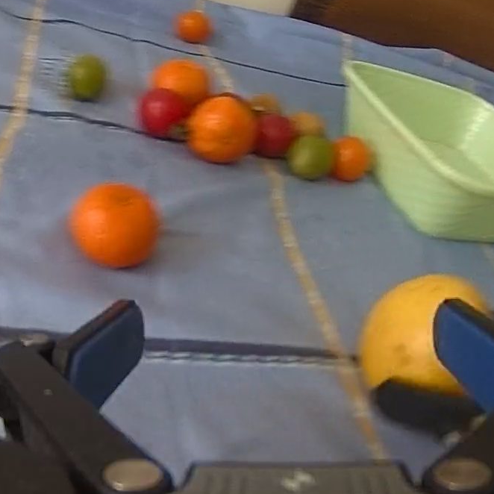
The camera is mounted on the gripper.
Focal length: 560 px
Input: Does the red tomato-like fruit @ x=161, y=109 measure wider than 1.7 cm? Yes or no?
Output: Yes
Input: Which is true of the yellow fruit @ x=397, y=331 compared with the green fruit @ x=310, y=156: it is farther from the camera, or it is closer to the camera?
Output: Closer
Input: Pretend the robot grabs the yellow fruit @ x=397, y=331 and brings it to the small orange @ x=111, y=220. Does the gripper carry it left or right in the frame?
Output: Left
